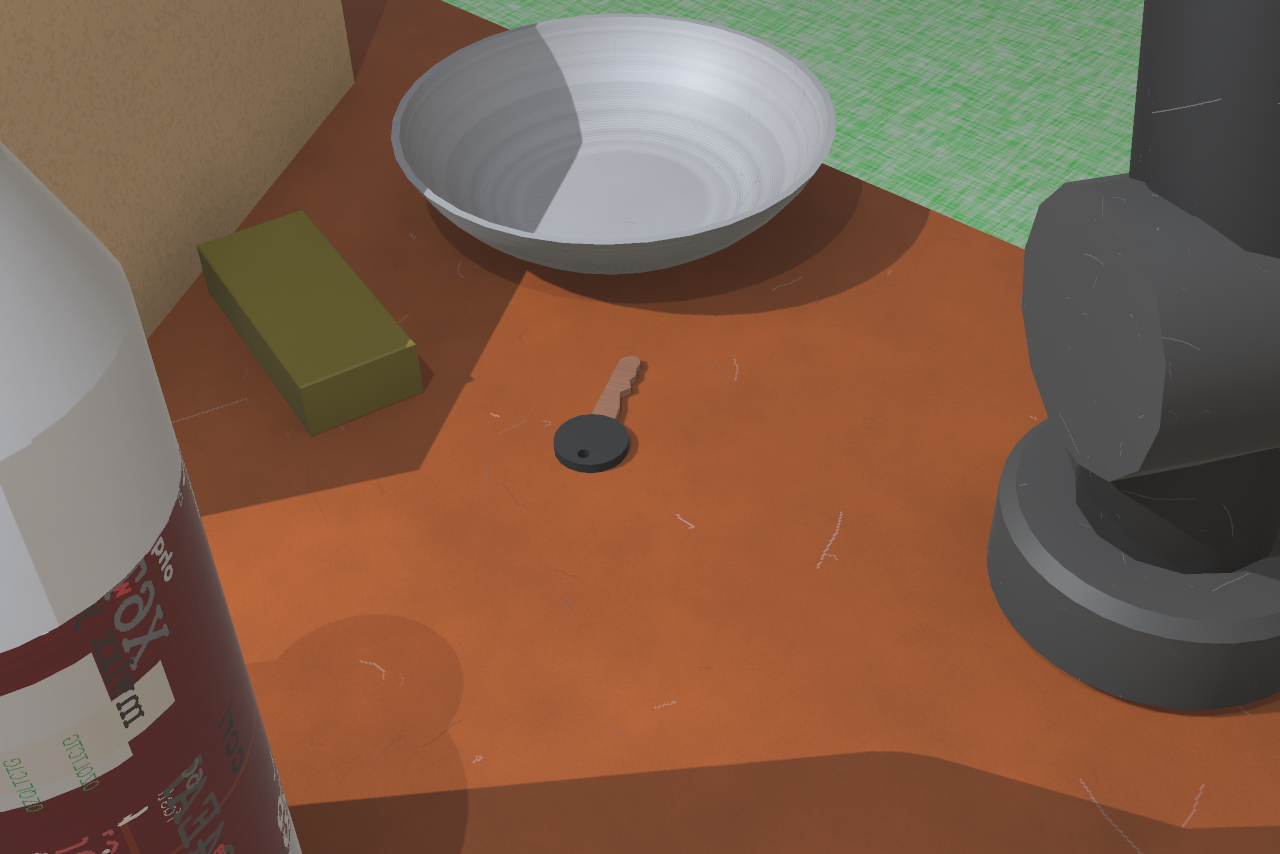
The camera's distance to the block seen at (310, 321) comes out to 0.511 m.
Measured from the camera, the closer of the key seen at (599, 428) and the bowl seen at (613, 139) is the key.
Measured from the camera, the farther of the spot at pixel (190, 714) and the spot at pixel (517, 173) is the spot at pixel (517, 173).
